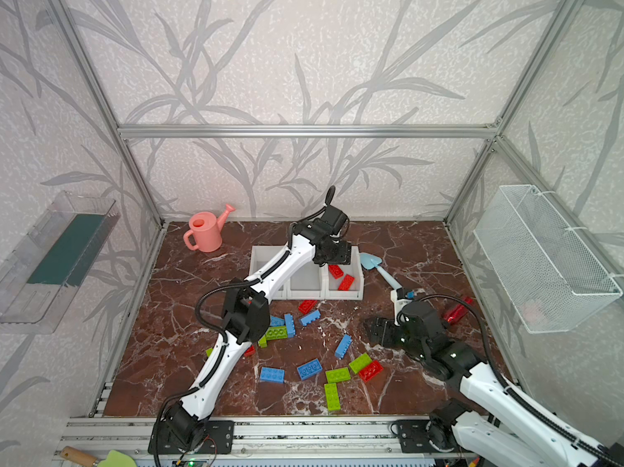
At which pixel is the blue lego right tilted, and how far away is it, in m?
(345, 341), 0.879 m
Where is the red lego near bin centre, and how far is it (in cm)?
(306, 306), 96.0 cm
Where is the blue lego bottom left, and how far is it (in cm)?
(267, 374), 83.5 cm
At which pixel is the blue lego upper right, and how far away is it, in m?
(316, 315), 0.938 m
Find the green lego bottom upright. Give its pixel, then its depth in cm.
(331, 390), 81.0 cm
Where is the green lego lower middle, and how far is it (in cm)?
(340, 375), 84.0 cm
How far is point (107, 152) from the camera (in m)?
0.94
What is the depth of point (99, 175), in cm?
91.4
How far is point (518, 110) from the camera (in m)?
0.89
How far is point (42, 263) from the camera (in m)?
0.69
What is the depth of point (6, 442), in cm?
61.1
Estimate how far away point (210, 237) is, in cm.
109.3
